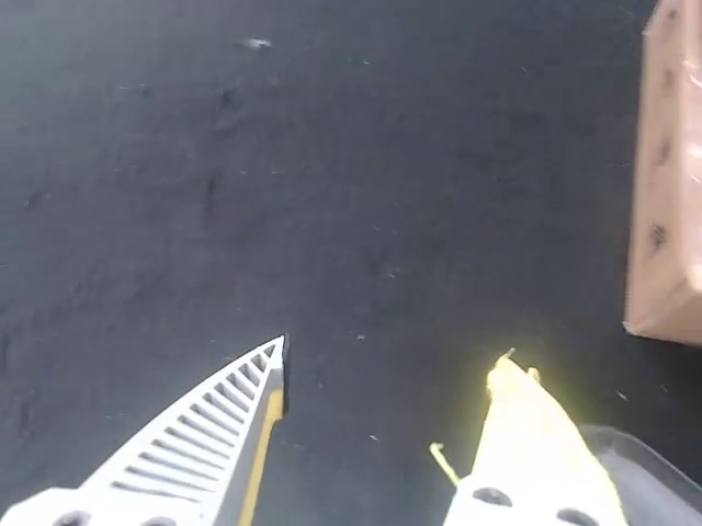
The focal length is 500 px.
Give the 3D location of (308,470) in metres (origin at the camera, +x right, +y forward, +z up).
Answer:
(-0.011, 0.188, -0.081)

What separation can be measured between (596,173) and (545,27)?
82 mm

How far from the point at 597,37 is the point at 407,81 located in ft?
0.294

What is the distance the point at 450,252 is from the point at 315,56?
0.131 meters

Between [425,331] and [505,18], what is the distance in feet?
0.534

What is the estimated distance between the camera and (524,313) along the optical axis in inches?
7.61

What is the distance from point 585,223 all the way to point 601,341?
48 millimetres

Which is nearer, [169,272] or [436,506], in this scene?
[436,506]

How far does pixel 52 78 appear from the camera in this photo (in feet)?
0.983

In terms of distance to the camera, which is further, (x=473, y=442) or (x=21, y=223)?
(x=21, y=223)

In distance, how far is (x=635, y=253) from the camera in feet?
0.627

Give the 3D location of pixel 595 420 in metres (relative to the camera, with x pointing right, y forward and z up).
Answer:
(0.089, 0.174, -0.057)

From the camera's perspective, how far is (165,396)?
0.211m

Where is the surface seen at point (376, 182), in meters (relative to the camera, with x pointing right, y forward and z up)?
(0.018, 0.230, 0.034)

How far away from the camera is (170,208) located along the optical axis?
24.9 cm

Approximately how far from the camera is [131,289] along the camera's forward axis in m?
0.235

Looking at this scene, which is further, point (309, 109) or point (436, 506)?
point (309, 109)

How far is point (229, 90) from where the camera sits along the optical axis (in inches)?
10.49

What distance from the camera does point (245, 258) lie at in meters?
0.229

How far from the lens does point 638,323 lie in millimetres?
174

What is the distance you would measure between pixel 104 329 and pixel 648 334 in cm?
22.3
